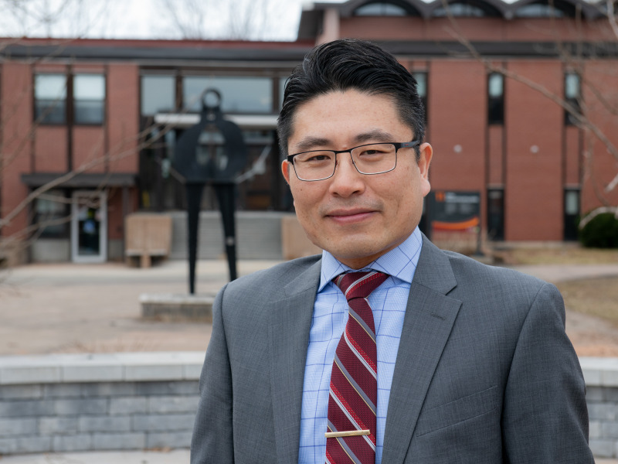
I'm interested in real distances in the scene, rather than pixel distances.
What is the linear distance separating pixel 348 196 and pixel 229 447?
77 centimetres

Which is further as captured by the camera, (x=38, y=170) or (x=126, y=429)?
(x=38, y=170)

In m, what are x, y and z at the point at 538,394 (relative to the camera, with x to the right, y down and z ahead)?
(0.55, 0.39, 1.52)

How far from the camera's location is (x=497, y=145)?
2425 cm

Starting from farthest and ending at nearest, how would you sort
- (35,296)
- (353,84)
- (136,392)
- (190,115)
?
(190,115) → (35,296) → (136,392) → (353,84)

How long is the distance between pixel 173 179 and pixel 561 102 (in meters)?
18.0

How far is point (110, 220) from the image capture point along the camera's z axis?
76.0 feet

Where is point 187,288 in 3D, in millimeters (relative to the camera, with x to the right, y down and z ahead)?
(-2537, 1168, 13104)

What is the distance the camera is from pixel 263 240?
71.3 feet

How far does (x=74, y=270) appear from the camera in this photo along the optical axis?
62.1 ft

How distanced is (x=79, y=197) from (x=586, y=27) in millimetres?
19259

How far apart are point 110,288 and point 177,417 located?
9321 mm

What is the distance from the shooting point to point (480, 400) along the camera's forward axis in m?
1.53

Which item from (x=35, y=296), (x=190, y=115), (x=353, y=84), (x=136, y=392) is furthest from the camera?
(x=190, y=115)

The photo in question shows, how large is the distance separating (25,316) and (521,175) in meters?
19.6

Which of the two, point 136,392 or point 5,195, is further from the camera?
point 5,195

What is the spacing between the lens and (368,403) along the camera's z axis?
1555 mm

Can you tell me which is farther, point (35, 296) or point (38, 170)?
point (38, 170)

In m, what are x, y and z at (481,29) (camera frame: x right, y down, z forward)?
(6.79, -7.94, 24.81)

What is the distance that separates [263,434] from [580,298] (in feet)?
35.9

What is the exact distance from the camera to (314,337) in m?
1.74

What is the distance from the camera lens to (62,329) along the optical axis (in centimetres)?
814

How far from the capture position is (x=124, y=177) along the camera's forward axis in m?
22.2
